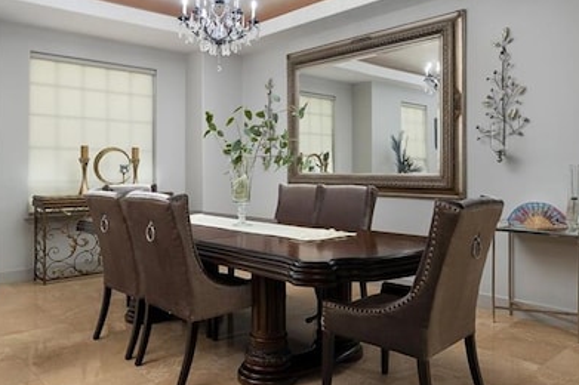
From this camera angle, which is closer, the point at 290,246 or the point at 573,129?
the point at 290,246

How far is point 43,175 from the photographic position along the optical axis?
5114mm

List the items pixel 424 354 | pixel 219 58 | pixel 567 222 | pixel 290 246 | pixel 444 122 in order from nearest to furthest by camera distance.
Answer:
pixel 424 354, pixel 290 246, pixel 567 222, pixel 444 122, pixel 219 58

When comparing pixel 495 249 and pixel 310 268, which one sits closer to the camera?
pixel 310 268

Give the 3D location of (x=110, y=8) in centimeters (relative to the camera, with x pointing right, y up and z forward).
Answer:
(-175, 180, 472)

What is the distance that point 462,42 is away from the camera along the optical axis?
3968 millimetres

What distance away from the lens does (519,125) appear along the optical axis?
12.1 feet

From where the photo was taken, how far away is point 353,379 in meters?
2.60

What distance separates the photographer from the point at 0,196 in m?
4.82

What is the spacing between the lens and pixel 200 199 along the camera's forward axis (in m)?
5.98

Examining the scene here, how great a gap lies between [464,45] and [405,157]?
3.54ft

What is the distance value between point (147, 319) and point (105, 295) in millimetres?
658

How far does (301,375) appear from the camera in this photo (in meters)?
2.62

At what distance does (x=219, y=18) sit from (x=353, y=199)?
67.5 inches

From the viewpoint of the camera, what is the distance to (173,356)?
2.93 meters

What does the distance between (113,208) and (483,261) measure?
201 centimetres

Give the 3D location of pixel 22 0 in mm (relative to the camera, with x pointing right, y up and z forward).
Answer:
(-2300, 1658, 4171)

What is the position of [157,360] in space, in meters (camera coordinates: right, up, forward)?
(-0.76, -0.96, 2.86)

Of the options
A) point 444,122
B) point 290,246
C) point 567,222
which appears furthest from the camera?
point 444,122

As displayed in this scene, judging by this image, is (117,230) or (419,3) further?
(419,3)

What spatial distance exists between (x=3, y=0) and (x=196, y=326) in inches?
137

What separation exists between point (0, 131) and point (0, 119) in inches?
4.6

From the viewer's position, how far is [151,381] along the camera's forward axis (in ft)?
8.46
